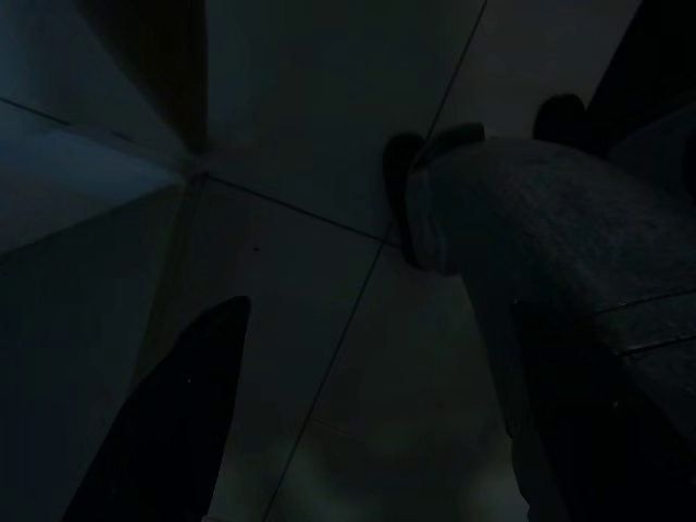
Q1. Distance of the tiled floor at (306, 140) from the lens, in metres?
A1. Approximately 0.564m.

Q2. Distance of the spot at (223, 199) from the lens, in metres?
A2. Approximately 0.576m.

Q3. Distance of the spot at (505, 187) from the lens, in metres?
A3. Approximately 0.180m.

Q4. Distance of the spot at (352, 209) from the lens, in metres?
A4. Approximately 0.595m.

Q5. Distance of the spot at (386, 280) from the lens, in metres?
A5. Approximately 0.621m.

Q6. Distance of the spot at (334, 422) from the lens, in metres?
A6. Approximately 0.681m.

